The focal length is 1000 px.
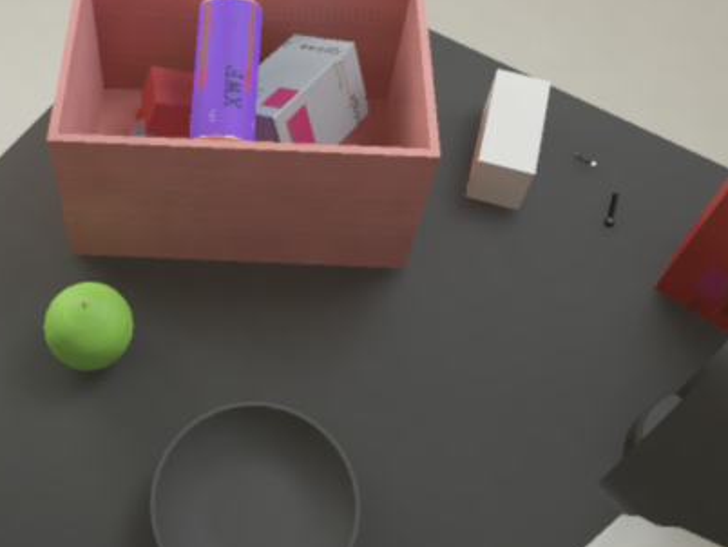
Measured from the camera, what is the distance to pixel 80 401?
0.810 meters

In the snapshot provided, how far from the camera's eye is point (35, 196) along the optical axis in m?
0.901

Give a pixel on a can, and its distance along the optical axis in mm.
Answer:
[227, 69], 790 mm

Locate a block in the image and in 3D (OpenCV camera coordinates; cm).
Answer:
(507, 140), at (13.1, -12.2, 92.7)

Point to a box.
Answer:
(310,93)

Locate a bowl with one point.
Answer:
(254,506)

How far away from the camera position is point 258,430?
2.626ft

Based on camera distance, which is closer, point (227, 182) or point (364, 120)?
point (227, 182)

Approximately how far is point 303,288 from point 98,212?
0.635 feet

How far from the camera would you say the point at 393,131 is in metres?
0.955

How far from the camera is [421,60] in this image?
822 millimetres

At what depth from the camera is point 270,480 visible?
797 millimetres

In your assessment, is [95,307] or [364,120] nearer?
[95,307]

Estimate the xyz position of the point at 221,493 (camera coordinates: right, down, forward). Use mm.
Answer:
(-111, 171, 786)

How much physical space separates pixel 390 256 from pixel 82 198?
0.275m

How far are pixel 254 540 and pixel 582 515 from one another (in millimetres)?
257

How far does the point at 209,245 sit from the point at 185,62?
0.647 feet

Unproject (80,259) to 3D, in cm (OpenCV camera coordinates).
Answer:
(-25.3, -1.1, 87.4)

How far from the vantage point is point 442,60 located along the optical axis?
1.046 m

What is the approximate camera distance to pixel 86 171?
767mm
